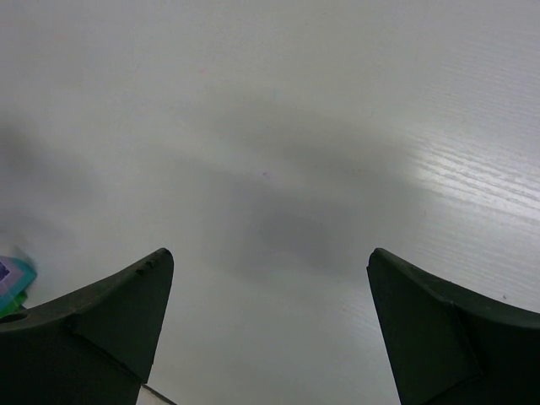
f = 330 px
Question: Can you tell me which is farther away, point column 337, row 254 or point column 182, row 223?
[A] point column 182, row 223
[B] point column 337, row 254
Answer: A

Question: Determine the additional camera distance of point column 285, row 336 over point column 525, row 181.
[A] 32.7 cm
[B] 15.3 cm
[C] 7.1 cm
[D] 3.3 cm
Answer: C

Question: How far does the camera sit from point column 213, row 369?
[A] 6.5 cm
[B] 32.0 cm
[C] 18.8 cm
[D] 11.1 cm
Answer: B

